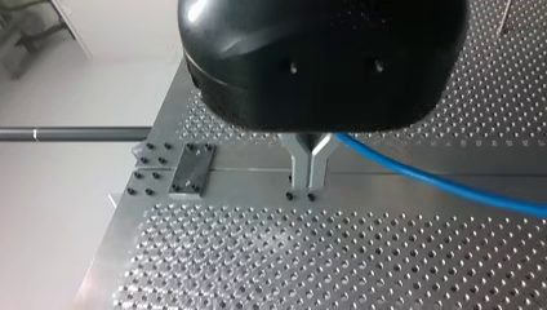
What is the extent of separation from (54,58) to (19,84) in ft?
0.76

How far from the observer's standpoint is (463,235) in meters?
0.47

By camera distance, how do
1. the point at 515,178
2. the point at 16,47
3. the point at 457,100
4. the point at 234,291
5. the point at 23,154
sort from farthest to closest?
the point at 16,47
the point at 23,154
the point at 457,100
the point at 515,178
the point at 234,291

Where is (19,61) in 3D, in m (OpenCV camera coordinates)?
(-1.467, -0.602, 2.231)

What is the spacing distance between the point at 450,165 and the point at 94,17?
1835 mm

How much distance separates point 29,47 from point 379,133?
2359 mm

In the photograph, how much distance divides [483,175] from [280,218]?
27.3 centimetres

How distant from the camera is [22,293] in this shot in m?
1.26

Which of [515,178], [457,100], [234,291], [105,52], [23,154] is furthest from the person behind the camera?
[105,52]

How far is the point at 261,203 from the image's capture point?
54.1 centimetres

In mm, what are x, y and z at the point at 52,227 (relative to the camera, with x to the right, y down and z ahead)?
(-799, 215, 1393)

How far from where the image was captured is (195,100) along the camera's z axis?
2.291 ft

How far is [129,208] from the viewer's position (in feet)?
1.87

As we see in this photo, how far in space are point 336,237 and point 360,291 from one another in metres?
0.07

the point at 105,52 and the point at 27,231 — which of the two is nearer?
the point at 27,231

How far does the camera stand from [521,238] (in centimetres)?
45.8

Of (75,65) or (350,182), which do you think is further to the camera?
(75,65)

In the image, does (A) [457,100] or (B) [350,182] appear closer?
(B) [350,182]

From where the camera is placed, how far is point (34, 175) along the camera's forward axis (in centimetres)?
157.9

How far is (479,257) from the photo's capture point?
0.45 m

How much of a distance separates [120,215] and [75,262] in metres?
0.88

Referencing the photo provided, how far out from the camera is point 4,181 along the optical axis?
5.182 feet

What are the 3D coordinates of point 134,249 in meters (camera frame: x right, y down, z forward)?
(-0.191, 0.110, 0.525)
